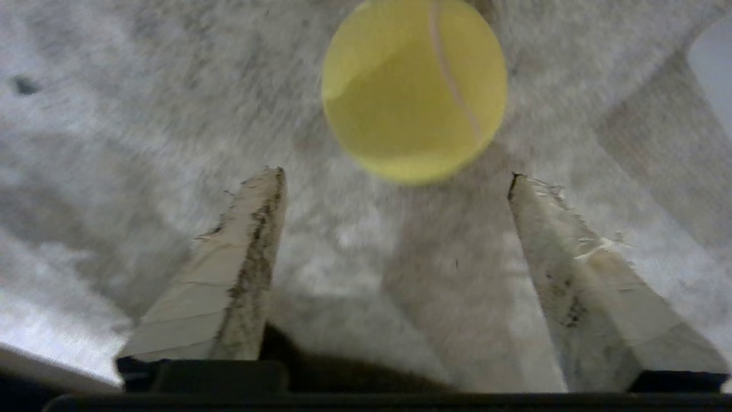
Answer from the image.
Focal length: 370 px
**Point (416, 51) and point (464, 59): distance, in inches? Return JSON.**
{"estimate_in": 0.6}

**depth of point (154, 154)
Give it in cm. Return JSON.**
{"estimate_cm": 23.9}

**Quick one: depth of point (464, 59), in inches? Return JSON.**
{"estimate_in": 4.5}

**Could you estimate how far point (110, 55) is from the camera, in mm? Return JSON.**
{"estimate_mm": 193}

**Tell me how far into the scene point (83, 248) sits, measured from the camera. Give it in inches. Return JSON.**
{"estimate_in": 13.7}

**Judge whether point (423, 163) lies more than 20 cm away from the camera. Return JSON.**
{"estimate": false}

